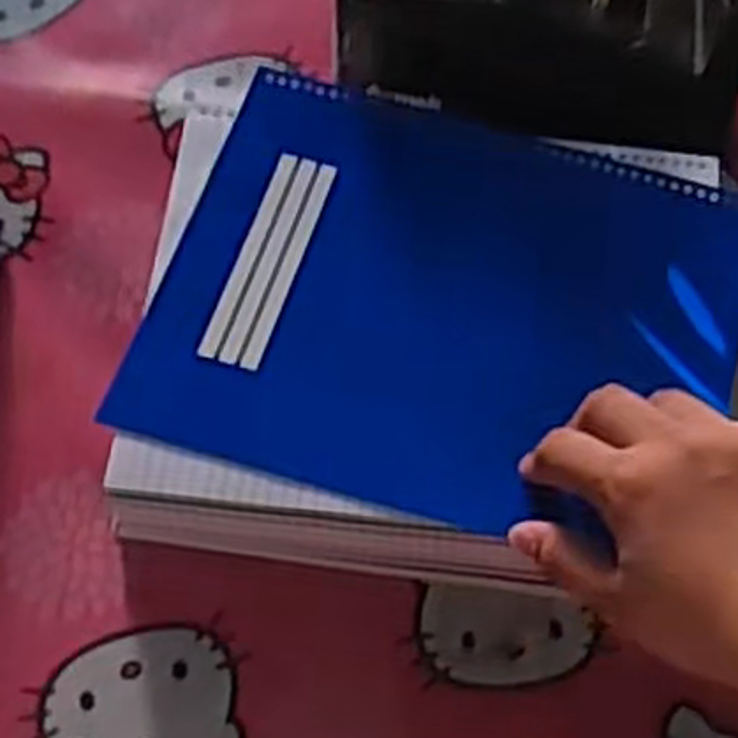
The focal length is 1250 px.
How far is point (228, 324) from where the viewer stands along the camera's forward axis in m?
0.537

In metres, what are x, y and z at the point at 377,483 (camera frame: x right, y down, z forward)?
(0.004, 0.047, 0.507)

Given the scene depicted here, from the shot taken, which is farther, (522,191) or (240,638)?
(522,191)

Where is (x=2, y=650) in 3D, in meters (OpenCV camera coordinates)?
(-0.150, 0.116, 0.517)

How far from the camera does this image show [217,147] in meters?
0.577

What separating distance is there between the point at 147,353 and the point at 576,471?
0.622 ft

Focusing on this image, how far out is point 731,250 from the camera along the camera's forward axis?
1.823 ft

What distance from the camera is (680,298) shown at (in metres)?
0.542

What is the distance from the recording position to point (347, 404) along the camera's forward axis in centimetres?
52.4

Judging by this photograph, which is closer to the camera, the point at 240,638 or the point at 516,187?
the point at 240,638

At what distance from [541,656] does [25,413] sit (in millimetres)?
253

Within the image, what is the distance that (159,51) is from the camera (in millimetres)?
671

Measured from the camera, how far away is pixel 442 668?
51.4cm

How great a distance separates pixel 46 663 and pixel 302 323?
176 mm

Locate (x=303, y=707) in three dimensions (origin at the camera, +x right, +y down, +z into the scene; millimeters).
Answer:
(-27, 138, 508)

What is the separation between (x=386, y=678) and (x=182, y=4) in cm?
38.3

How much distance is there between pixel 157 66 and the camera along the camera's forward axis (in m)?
0.666

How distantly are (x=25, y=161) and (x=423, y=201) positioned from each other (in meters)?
0.205

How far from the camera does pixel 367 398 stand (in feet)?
1.724

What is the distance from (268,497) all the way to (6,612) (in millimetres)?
123
